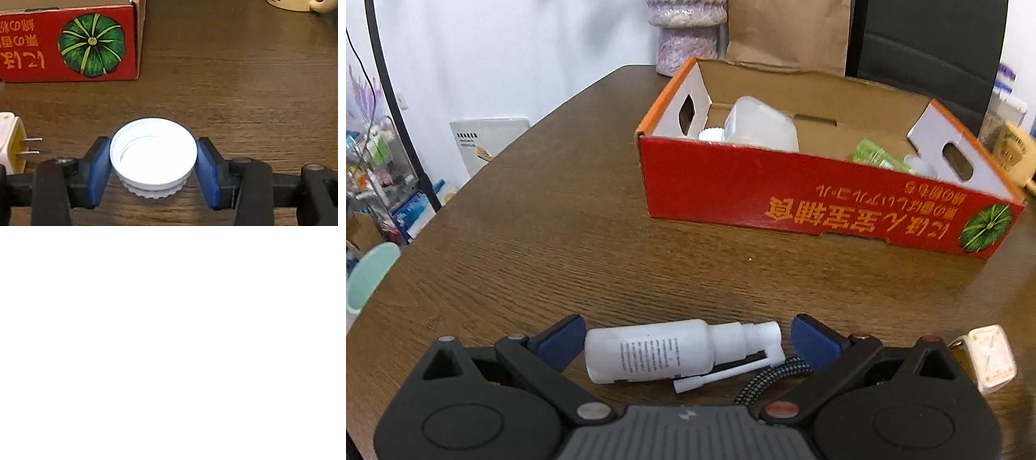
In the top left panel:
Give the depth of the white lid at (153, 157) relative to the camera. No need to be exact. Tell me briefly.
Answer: It's 0.14 m away.
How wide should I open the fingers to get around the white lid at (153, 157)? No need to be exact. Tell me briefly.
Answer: About 0.03 m, judging by the image.
